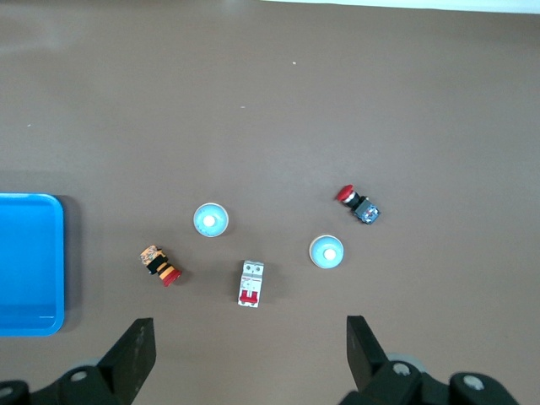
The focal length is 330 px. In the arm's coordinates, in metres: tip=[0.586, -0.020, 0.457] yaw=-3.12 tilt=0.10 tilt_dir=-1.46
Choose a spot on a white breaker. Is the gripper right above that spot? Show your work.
White breaker: at (251, 274)
Where the gripper would land: (266, 230)
Error right in the picture ≈ -0.027 m
Error up in the picture ≈ -0.071 m
Picture right, in the arm's axes = (cos(yaw), sin(yaw)) = (cos(-3.12), sin(-3.12)) = (-1.000, -0.022)
Picture up, in the arm's axes = (-sin(yaw), cos(yaw)) = (0.022, -1.000)
Move = error right * picture right + error up * picture up = -0.027 * (-1.000, -0.022) + (-0.071) * (0.022, -1.000) = (0.025, 0.072) m
New position = tip + move = (0.586, -0.020) + (0.025, 0.072) = (0.611, 0.052) m
Distance to move = sqrt(0.025^2 + 0.072^2) = 0.076 m
Lined up (within 0.02 m)? 0.076 >= 0.02, so no
